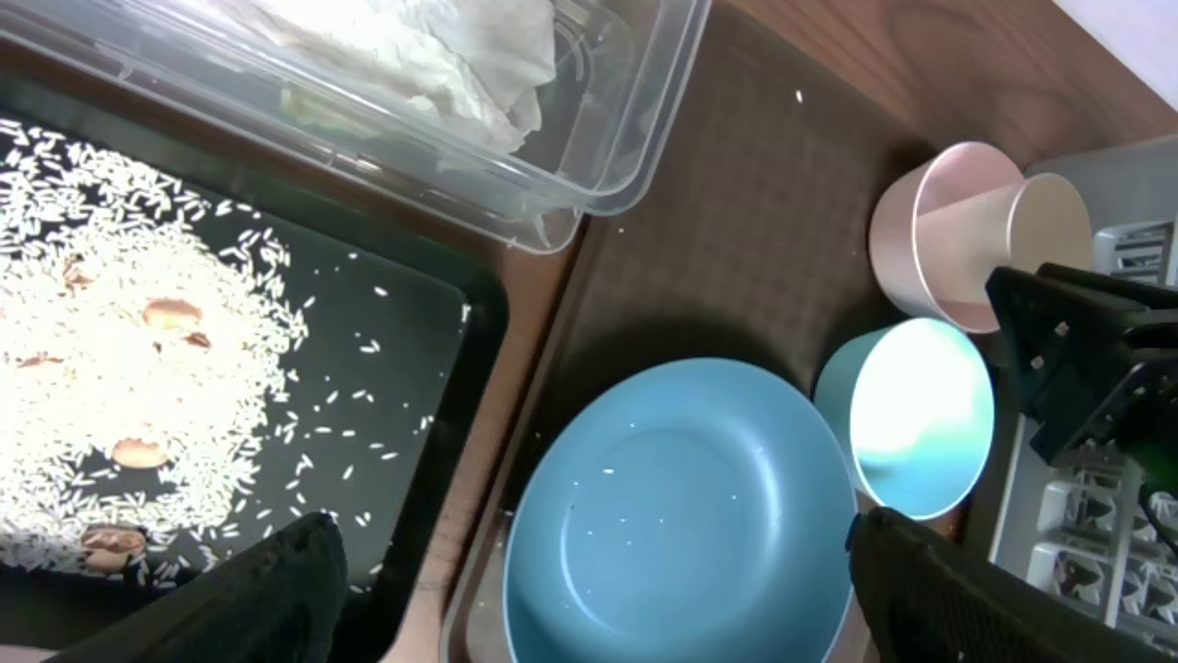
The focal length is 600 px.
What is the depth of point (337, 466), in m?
0.275
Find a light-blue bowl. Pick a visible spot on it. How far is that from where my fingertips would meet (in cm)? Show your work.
Where the fingertips would meet: at (587, 544), depth: about 9.5 cm
Light-blue bowl: at (906, 393), depth: about 39.2 cm
Forward = object depth - fingertip depth = 39.2 - 9.5 = 29.7 cm
Right of the fingertips: about 20.7 cm
Down from the fingertips: about 0.6 cm
Distance = sqrt(forward^2 + right^2 + down^2) = sqrt(29.7^2 + 20.7^2 + 0.6^2) = 36.2 cm
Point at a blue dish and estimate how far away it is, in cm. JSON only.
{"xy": [676, 555], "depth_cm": 33.5}
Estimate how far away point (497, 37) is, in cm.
27.1
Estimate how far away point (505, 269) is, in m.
0.306
